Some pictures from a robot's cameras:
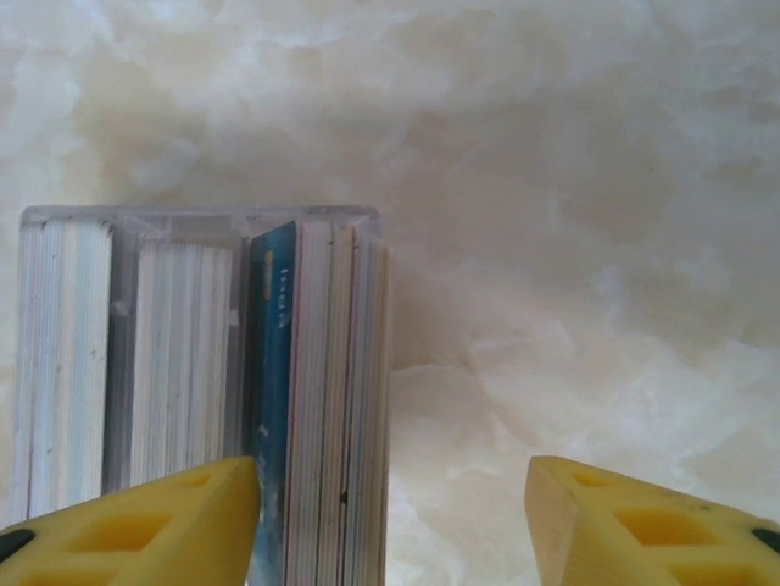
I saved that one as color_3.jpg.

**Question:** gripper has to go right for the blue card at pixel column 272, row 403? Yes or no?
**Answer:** no

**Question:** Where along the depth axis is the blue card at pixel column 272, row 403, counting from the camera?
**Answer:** 10.0 cm

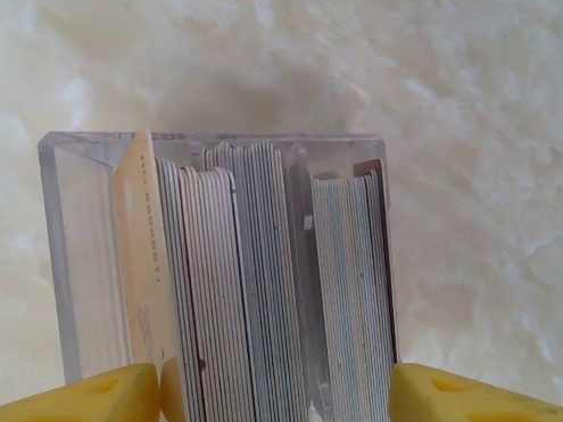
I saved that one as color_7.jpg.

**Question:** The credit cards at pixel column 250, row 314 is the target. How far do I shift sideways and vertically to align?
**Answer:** left by 0.6 cm, up by 0.5 cm

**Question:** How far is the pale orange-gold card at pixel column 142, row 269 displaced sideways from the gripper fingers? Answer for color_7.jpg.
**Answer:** left by 3.2 cm

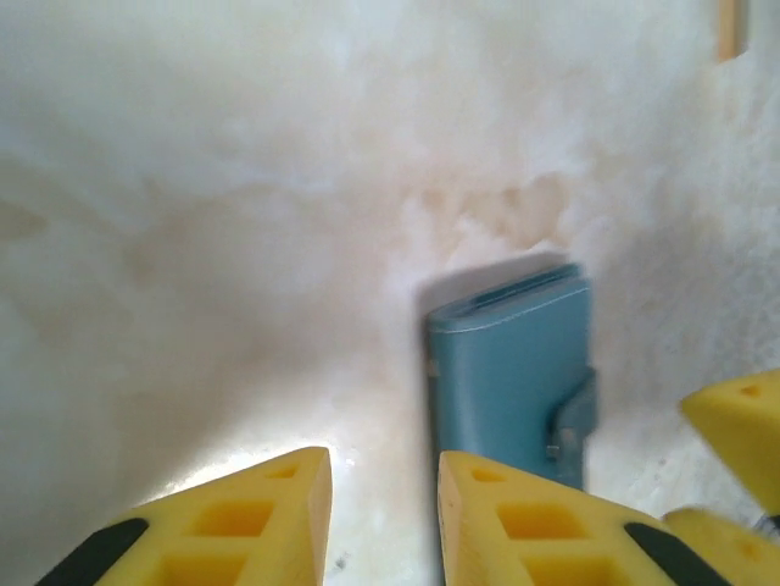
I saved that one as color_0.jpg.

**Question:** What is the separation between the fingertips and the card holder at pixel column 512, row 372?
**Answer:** 5.9 cm

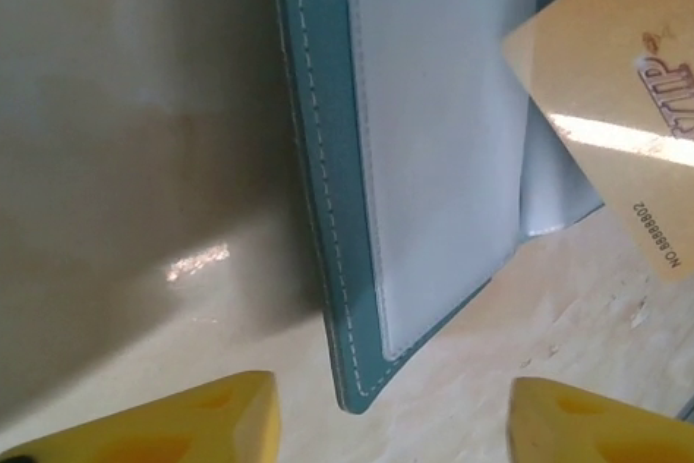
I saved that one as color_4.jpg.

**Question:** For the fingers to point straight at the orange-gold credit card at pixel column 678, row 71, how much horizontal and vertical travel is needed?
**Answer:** right by 6.3 cm, up by 4.0 cm

